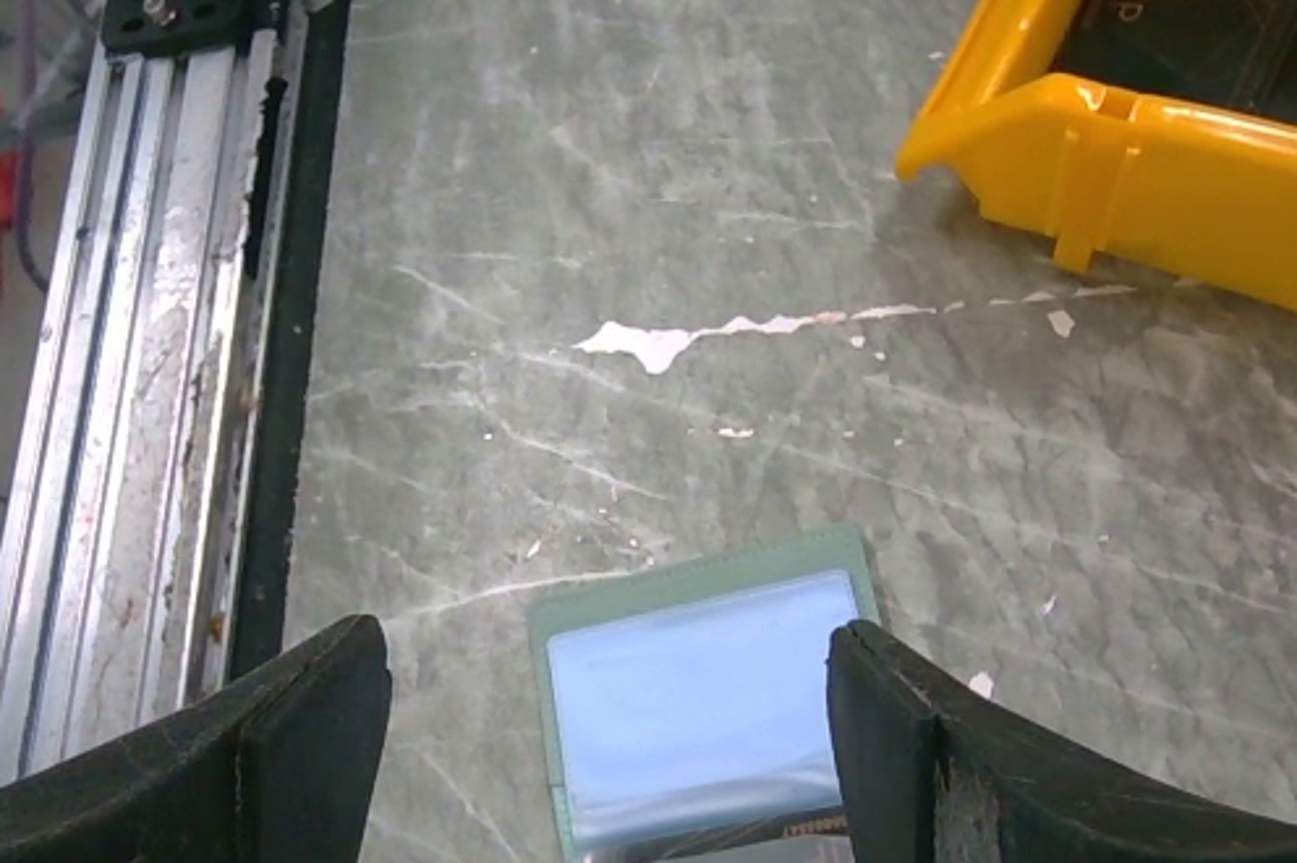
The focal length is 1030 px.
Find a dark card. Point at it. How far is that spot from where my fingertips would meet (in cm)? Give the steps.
Where the fingertips would meet: pixel (623, 632), depth ~ 14.9 cm
Dark card: pixel (1191, 27), depth ~ 30.6 cm
Forward = object depth - fingertip depth = 30.6 - 14.9 = 15.7 cm
Right of the fingertips ~ 16.7 cm
Down from the fingertips ~ -16.4 cm
Total distance = sqrt(forward**2 + right**2 + down**2) = sqrt(15.7**2 + 16.7**2 + (-16.4)**2) = 28.2 cm
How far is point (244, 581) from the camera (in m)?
0.364
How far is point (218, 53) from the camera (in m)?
0.426
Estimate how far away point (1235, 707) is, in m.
0.268
